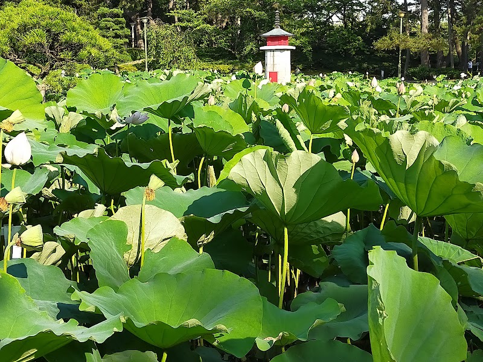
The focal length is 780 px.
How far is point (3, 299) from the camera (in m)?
2.145
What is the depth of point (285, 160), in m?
2.571
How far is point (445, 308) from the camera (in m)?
2.030
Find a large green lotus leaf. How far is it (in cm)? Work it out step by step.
Location: (186, 309)
Endpoints: (72, 296), (261, 314)
Apparent size = sqrt((261 - 72)^2 + (314 - 296)^2) = 190 px
Physical size: about 55.2 cm
Depth = focal length * physical size / apparent size = 780 * 55.2 / 190 = 226.6 cm
